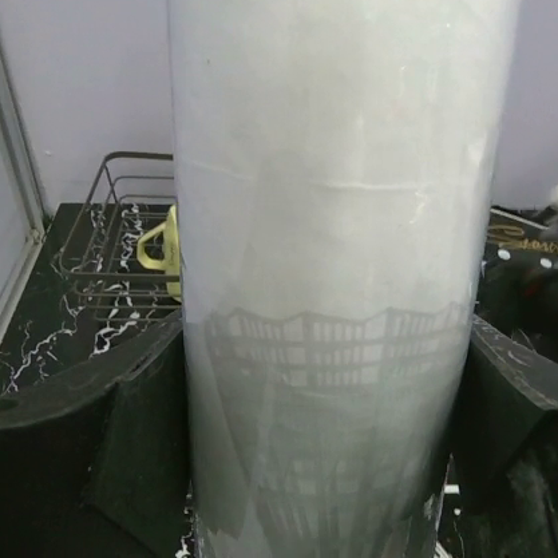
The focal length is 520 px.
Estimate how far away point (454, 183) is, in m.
0.086
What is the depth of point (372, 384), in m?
0.090
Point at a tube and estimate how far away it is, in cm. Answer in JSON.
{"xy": [344, 252], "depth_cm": 8.2}
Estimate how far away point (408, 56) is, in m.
0.074
